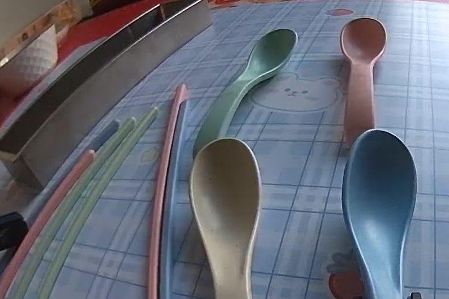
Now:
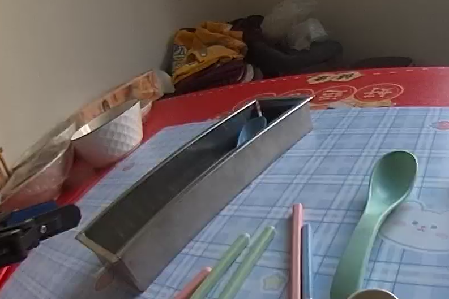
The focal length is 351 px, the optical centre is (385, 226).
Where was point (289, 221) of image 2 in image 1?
[172, 100]
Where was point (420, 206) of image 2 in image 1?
[296, 76]
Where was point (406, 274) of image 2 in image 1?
[269, 133]
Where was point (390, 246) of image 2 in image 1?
[259, 110]
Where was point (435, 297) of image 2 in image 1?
[294, 150]
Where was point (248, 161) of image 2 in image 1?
[143, 56]
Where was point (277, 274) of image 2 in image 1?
[153, 147]
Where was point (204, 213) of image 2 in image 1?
[99, 107]
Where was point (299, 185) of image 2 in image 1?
[188, 71]
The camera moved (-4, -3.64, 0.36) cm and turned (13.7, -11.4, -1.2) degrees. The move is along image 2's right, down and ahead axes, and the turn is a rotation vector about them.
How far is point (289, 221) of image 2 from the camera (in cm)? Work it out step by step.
Match in image 1: (172, 100)
Lens distortion: too large to triangulate
Depth: about 26.3 cm
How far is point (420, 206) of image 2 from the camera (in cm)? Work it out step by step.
Match in image 1: (296, 76)
Lens distortion: too large to triangulate
Depth: about 25.9 cm
